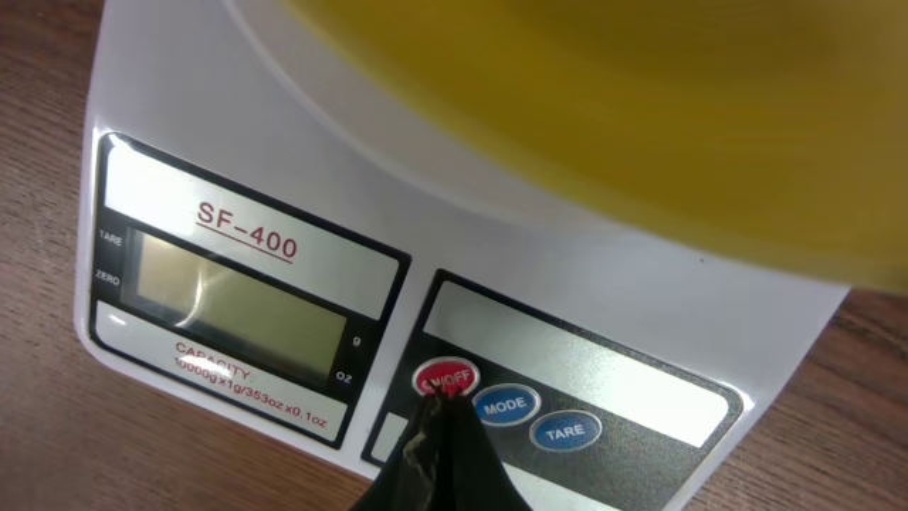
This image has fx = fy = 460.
Which side of centre, left or right, is the only one the part of the scale at pixel (x=307, y=286) is absent from?
right
Facing the lens head-on, would the scale at pixel (x=307, y=286) be off to your right or left?
right
